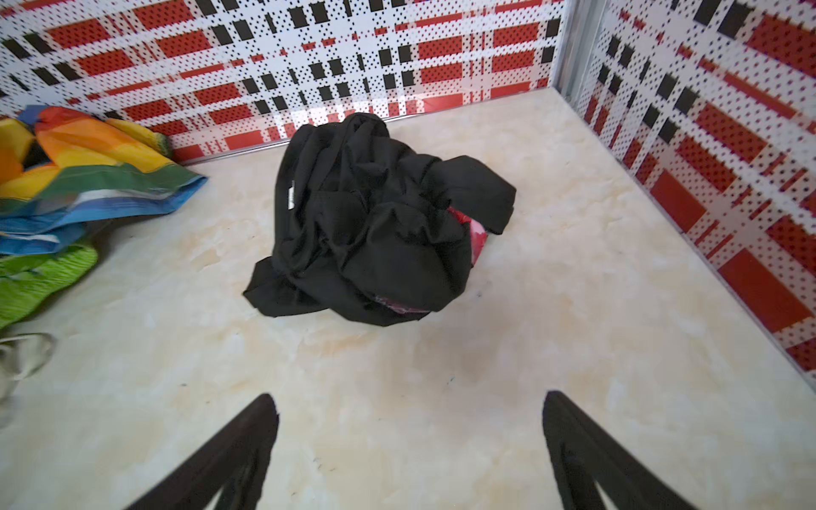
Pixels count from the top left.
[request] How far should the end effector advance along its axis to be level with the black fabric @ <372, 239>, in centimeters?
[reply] 15
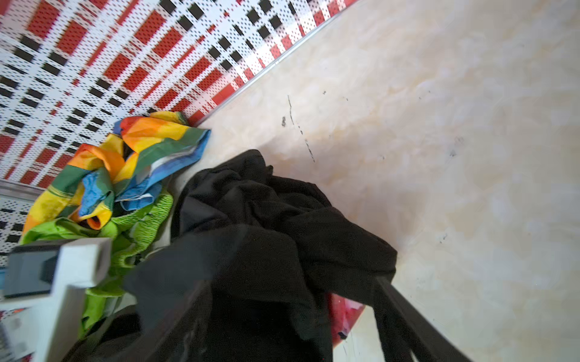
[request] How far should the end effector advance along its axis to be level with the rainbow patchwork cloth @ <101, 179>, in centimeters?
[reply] 27
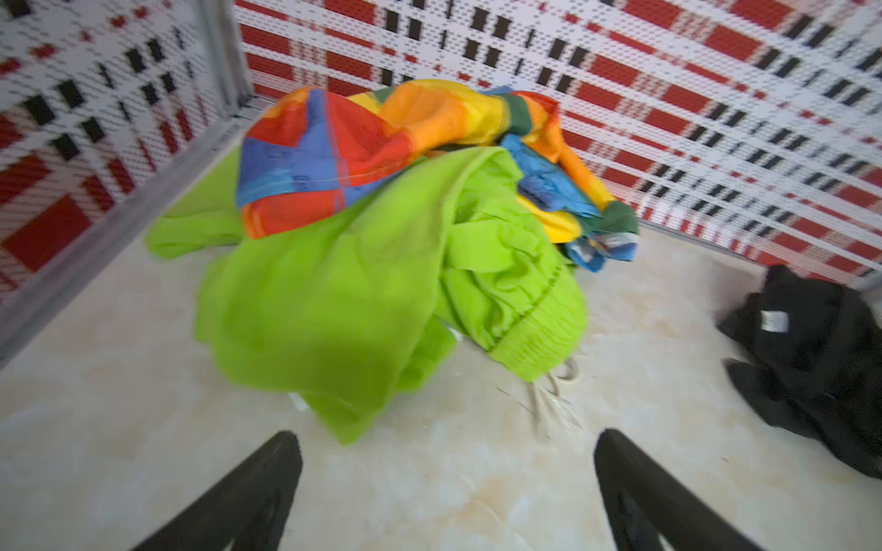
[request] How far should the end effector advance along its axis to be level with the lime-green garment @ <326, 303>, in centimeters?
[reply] 13
